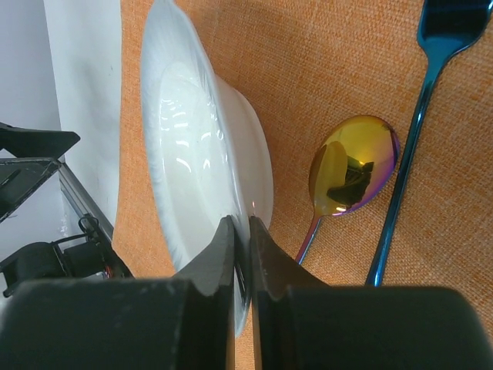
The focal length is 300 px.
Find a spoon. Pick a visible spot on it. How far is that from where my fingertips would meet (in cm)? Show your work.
Where the fingertips would meet: at (244, 224), depth ≈ 14.9 cm
Spoon: at (353, 165), depth ≈ 15.0 cm
Ahead = object depth - fingertip depth = 15.0 - 14.9 = 0.1 cm
Right of the fingertips ≈ 5.4 cm
Down from the fingertips ≈ -2.9 cm
Total distance = sqrt(ahead^2 + right^2 + down^2) = sqrt(0.1^2 + 5.4^2 + (-2.9)^2) = 6.1 cm
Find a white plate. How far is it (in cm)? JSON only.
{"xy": [209, 159], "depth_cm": 22.1}
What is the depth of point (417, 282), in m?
0.144
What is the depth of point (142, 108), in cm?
24.5
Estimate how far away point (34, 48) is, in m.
0.602
